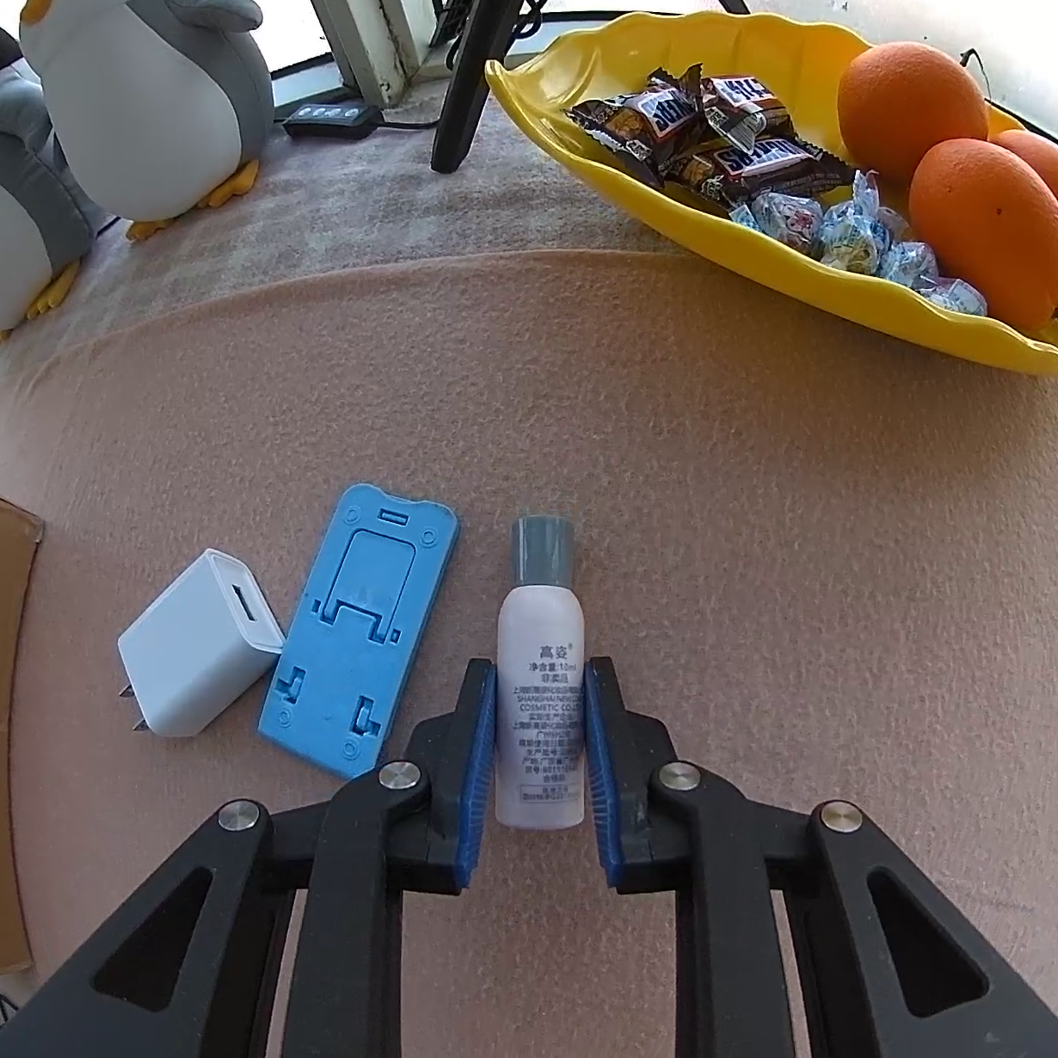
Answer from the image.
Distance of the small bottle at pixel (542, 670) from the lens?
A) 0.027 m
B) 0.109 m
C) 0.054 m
B)
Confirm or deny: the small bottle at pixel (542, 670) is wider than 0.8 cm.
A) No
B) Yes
B)
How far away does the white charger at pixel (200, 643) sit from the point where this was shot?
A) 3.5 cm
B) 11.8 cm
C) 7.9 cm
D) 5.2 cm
B)
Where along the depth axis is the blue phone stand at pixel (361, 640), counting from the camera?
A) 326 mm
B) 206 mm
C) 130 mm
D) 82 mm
C)
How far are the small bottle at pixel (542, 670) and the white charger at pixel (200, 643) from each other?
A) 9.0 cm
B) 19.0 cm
A)
